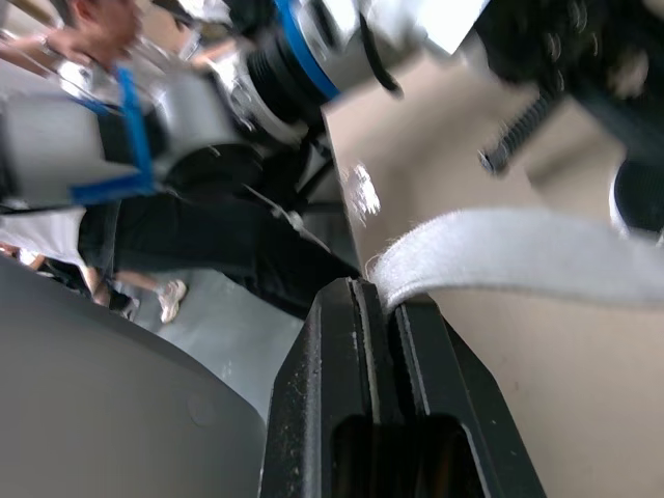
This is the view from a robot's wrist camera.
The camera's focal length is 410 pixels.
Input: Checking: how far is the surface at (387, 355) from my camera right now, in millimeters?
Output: 65 millimeters
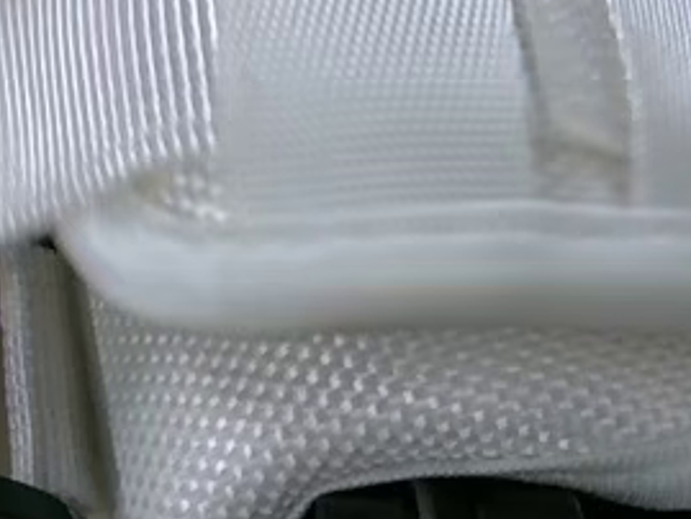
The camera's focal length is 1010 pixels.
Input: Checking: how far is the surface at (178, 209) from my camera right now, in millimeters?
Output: 68 millimeters
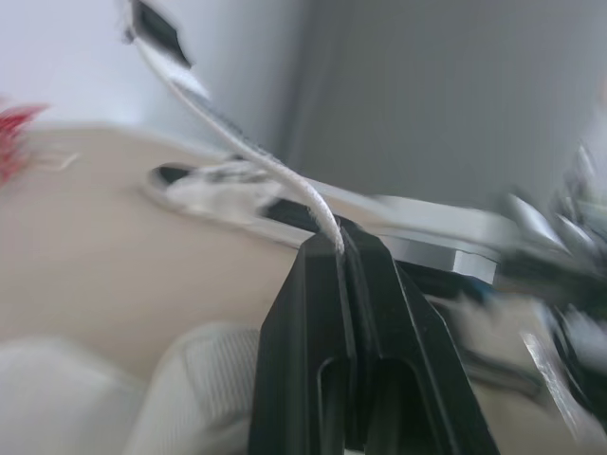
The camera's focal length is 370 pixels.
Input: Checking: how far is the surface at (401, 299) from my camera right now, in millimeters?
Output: 65 millimeters
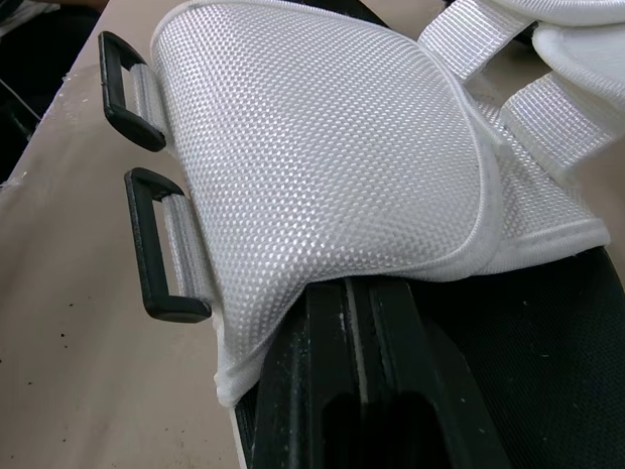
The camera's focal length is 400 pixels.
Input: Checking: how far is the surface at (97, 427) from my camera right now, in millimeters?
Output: 105 millimeters
